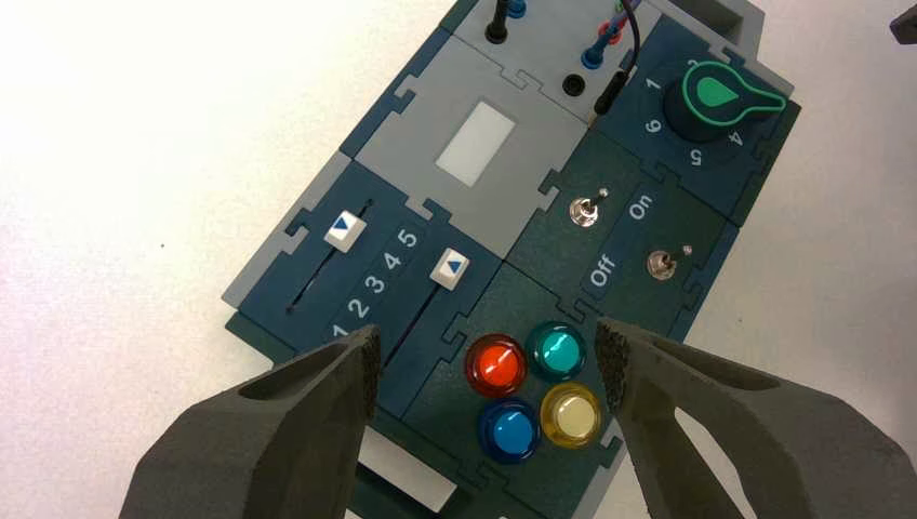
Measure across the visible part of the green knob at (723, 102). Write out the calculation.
Actual span ≈ 4.2 cm
Edges: (706, 62), (733, 125)
Span in the image = √((733 − 706)² + (125 − 62)²) = 69 px
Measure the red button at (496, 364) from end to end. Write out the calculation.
Actual span ≈ 3.2 cm
Edges: (496, 334), (496, 397)
Span in the image = 397 − 334 = 63 px
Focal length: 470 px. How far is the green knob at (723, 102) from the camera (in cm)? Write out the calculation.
Distance = focal length × actual span / span in the image = 470 × 4.2 / 69 = 28.6 cm
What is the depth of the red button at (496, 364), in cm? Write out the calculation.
Distance = focal length × actual span / span in the image = 470 × 3.2 / 63 = 23.9 cm
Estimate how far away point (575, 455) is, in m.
0.24
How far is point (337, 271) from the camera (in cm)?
24.3
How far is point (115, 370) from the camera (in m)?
0.30
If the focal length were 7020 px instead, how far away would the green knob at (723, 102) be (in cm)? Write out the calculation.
Distance = focal length × actual span / span in the image = 7020 × 4.2 / 69 = 427.3 cm
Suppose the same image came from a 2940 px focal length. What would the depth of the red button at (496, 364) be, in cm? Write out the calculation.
Distance = focal length × actual span / span in the image = 2940 × 3.2 / 63 = 149.3 cm
